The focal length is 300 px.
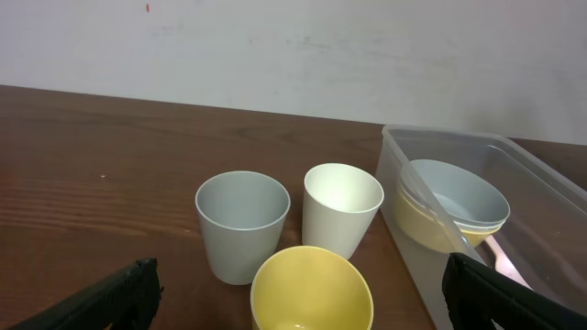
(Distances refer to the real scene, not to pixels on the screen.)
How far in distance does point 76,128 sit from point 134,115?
0.091 meters

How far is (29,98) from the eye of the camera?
524 millimetres

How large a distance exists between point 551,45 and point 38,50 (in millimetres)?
931

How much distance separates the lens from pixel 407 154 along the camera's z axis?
385 millimetres

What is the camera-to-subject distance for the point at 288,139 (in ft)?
1.713

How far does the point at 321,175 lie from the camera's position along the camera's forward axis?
31.2 cm

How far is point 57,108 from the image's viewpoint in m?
0.506

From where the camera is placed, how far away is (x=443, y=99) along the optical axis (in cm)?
59.9

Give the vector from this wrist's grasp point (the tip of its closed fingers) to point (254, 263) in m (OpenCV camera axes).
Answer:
(-0.034, 0.049, 0.157)

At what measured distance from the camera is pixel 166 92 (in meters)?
0.571

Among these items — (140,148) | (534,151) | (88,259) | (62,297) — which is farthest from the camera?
(534,151)

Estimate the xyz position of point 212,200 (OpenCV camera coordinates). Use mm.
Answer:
(-76, 31, 269)

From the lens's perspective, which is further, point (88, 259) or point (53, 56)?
point (53, 56)

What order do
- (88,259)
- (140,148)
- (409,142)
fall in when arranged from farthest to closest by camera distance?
(140,148) > (409,142) > (88,259)

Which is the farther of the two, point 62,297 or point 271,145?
point 271,145

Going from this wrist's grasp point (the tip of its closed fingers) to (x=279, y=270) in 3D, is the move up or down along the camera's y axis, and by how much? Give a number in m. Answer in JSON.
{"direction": "down", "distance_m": 0.040}

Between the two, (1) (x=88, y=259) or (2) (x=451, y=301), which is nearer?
(2) (x=451, y=301)

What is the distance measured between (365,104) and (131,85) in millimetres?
455

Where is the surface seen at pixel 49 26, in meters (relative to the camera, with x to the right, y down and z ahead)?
(-0.419, -0.238, 0.502)

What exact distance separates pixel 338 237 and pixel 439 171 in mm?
186

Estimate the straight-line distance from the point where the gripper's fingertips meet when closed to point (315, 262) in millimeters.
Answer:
126

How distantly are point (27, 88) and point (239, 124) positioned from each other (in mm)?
408

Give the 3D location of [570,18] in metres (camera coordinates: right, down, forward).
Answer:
(0.485, -0.260, 0.523)

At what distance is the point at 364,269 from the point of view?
0.309 m

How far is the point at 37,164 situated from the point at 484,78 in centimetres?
74.7

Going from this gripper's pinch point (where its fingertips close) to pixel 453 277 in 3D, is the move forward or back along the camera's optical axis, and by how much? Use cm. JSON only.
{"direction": "back", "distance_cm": 1.8}

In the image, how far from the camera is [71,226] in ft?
0.993
